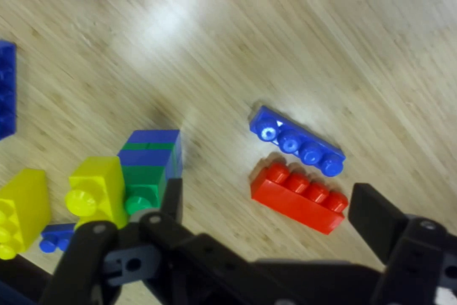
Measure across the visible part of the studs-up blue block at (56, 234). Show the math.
True size ≈ 3.7 cm
Edges: (56, 224), (58, 247)
Size in the image = √((58 - 56)² + (247 - 224)²) = 23 px
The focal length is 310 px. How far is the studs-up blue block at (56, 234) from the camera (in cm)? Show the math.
Depth = focal length · true size / size in the image = 310 · 3.7 / 23 = 49.9 cm
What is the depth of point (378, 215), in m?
0.134
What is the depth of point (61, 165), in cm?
46.1
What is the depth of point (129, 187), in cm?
30.1
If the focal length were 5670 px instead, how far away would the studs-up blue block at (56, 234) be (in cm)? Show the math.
Depth = focal length · true size / size in the image = 5670 · 3.7 / 23 = 912.1 cm
